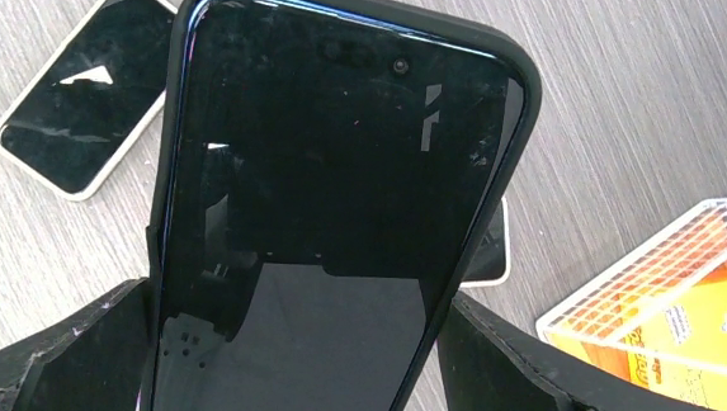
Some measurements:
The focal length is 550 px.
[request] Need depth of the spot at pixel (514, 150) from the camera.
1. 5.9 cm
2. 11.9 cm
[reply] 2
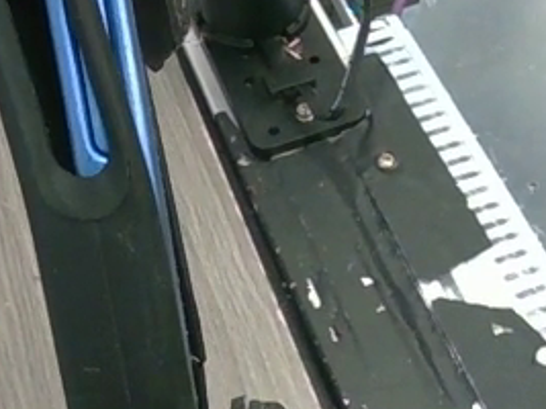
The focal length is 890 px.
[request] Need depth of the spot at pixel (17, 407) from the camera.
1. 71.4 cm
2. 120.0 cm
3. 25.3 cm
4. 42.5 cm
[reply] 4
